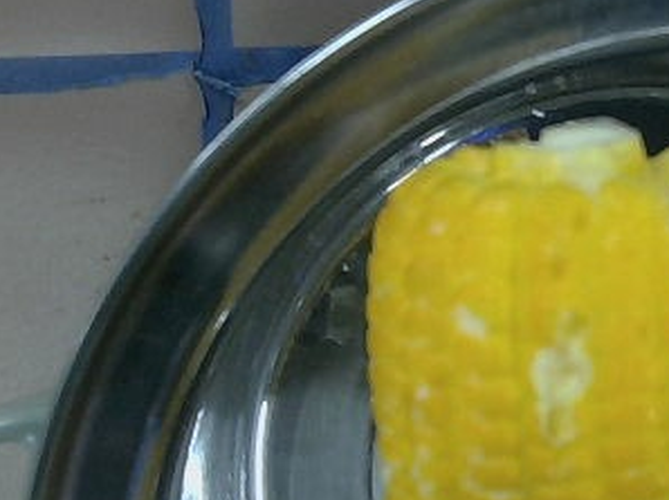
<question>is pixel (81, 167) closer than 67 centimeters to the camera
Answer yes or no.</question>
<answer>yes</answer>
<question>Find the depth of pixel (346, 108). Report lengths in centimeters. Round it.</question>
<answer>17</answer>
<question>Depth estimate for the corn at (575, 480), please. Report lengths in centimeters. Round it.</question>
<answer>12</answer>
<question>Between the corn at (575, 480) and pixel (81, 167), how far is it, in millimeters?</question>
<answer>207</answer>
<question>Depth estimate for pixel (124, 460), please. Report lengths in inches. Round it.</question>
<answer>7</answer>
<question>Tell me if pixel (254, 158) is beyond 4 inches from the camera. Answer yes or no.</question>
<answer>yes</answer>
